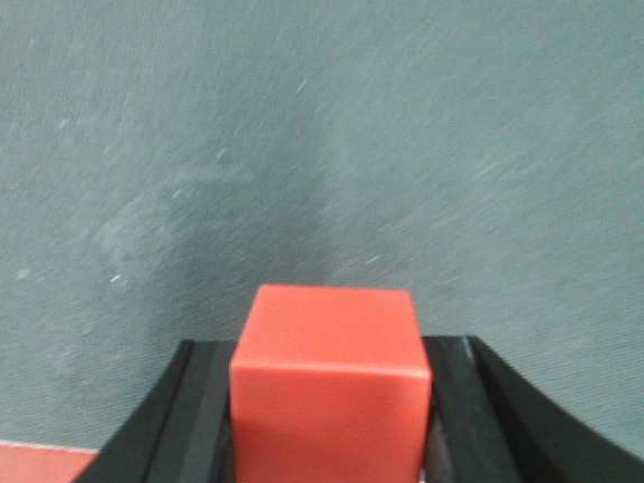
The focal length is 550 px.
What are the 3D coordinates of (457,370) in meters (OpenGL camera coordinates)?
(0.024, -0.023, -0.098)

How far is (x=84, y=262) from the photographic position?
0.820ft

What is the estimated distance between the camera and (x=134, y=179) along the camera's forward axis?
259mm

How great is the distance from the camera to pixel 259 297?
0.11 meters

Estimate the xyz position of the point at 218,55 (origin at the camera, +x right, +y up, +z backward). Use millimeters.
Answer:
(-52, 93, -274)

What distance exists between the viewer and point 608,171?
0.27 meters

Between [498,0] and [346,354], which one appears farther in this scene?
[498,0]

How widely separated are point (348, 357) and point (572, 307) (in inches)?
7.71

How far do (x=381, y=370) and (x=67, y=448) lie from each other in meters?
0.20

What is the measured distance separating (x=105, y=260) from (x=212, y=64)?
4.27 inches

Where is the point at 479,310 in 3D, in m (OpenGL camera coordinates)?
(0.071, -0.031, -0.252)

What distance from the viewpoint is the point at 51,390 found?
238 mm

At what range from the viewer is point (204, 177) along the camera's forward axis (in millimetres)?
260

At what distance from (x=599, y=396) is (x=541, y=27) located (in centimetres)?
18.4

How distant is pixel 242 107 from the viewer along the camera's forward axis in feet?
0.88

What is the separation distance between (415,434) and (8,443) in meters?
0.21

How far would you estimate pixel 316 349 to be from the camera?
0.306 feet

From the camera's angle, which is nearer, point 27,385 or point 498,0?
point 27,385

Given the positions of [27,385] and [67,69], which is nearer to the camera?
[27,385]

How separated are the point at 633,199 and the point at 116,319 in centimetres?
24.6

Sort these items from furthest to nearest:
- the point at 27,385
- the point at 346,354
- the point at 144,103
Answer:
1. the point at 144,103
2. the point at 27,385
3. the point at 346,354

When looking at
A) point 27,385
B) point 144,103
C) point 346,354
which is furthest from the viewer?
point 144,103

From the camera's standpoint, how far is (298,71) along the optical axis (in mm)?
274
